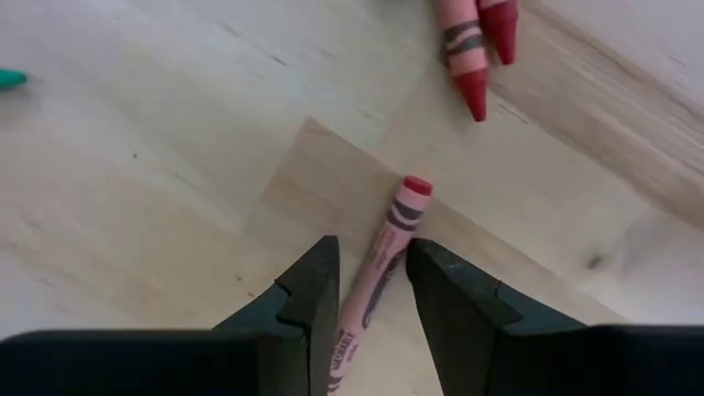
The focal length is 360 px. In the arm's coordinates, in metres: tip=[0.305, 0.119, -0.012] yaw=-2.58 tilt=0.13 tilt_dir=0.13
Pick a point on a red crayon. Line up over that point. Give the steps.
Red crayon: pixel (378, 274)
Where the gripper would land: (384, 256)
Gap right in the picture: about -0.001 m
Gap up in the picture: about -0.005 m
Picture right, in the arm's axes = (cos(yaw), sin(yaw)) = (cos(-2.58), sin(-2.58)) = (-0.846, -0.533)
Picture up, in the arm's axes = (-sin(yaw), cos(yaw)) = (0.533, -0.846)
Move = gap right * picture right + gap up * picture up = -0.001 * (-0.846, -0.533) + (-0.005) * (0.533, -0.846) = (-0.002, 0.005) m
Goal = tip + move = (0.305, 0.119) + (-0.002, 0.005) = (0.303, 0.124) m
Distance to move = sqrt((-0.002)^2 + 0.005^2) = 0.005 m
Lined up before moving (within 0.02 m)? 0.005 < 0.02, so yes
